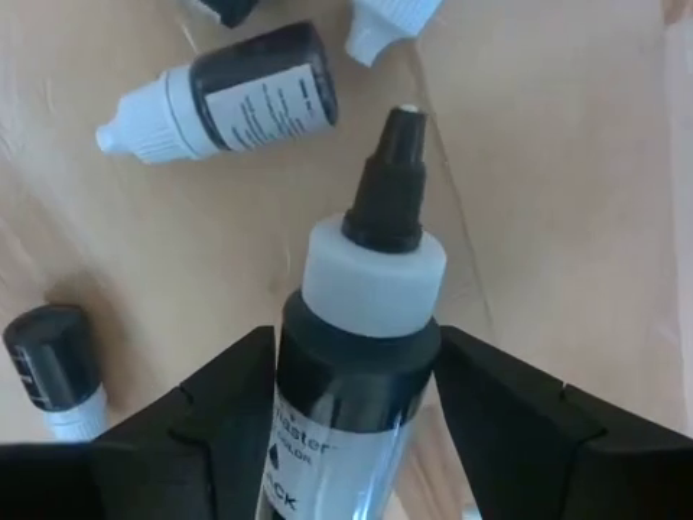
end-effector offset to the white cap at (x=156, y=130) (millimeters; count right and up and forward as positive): [-39, 48, -5]
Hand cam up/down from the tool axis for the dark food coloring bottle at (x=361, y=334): up
